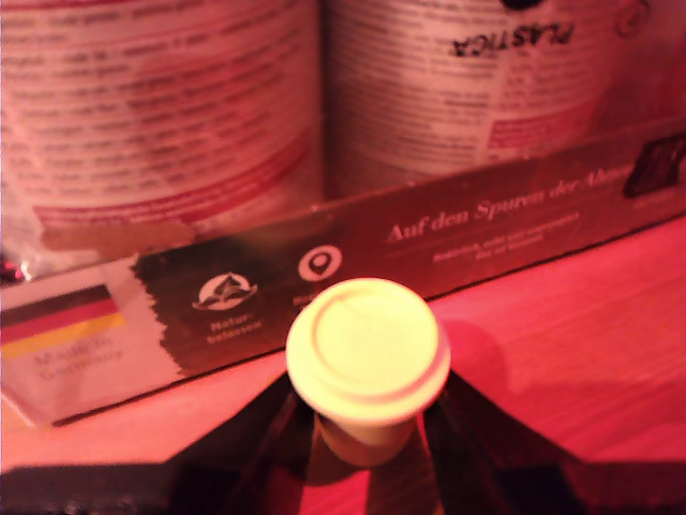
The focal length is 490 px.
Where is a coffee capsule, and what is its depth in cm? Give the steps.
Location: (367, 359)
Edge pixels: (308, 403), (440, 327)
Size in the image = sqrt((440 - 308)^2 + (403 - 327)^2) = 152 px
Real size: about 3.0 cm
Distance from the camera = focal length * real size / size in the image = 490 * 3.0 / 152 = 9.7 cm
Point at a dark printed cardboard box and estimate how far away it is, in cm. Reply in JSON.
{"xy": [354, 259], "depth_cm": 14.1}
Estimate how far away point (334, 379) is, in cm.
8.9
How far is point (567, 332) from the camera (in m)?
0.164
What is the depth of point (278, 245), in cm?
12.5
